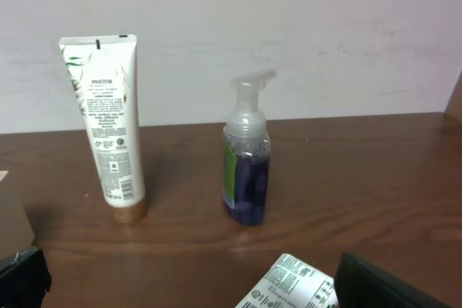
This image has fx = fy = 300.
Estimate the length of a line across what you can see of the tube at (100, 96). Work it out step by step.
Real size ≈ 18.4 cm
Endpoints: (97, 36), (107, 203)
Size in pixels = √((107 - 97)² + (203 - 36)²) = 167 px
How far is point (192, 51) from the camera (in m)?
0.543
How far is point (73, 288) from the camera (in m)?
0.288
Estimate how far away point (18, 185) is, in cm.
44.6
